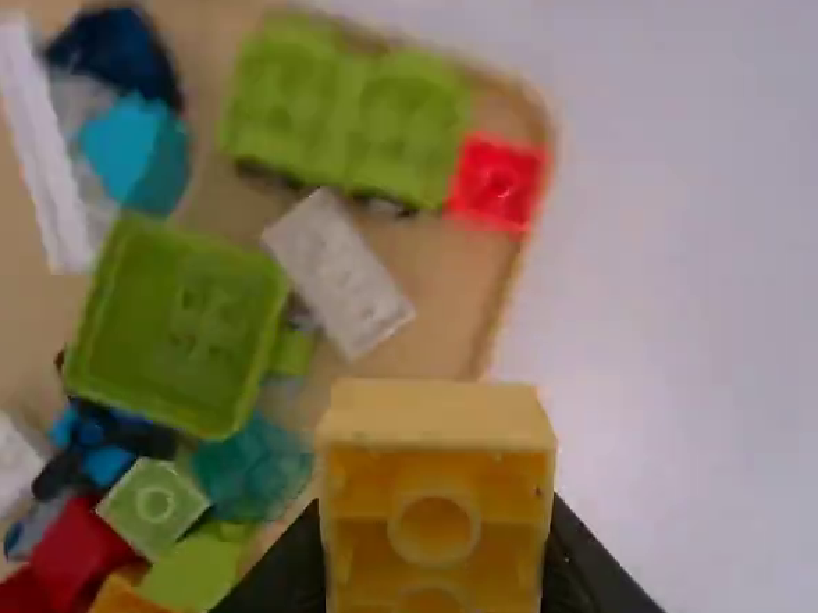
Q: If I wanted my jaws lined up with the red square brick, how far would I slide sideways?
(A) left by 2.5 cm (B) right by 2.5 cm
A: B
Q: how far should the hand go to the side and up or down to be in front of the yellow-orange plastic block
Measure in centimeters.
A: left by 0.0 cm, up by 1.7 cm
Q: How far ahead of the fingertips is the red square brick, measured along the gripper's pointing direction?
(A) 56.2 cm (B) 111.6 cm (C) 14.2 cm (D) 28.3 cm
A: C
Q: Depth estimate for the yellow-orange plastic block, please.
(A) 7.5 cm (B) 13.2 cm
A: A
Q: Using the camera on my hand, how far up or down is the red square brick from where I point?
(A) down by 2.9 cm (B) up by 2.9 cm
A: B
